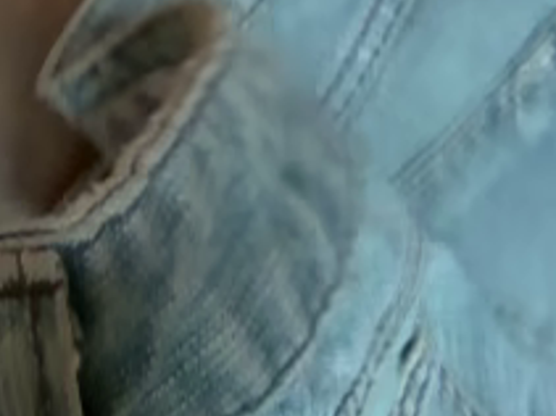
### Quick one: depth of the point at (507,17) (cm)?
25.2 centimetres, roughly.

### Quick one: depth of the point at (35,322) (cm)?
7.6 centimetres, roughly.

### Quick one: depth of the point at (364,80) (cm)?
24.4 centimetres, roughly.

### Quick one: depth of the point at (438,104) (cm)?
25.2 centimetres, roughly.

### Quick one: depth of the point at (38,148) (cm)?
23.7 centimetres, roughly.

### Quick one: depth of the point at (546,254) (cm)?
27.3 centimetres, roughly.

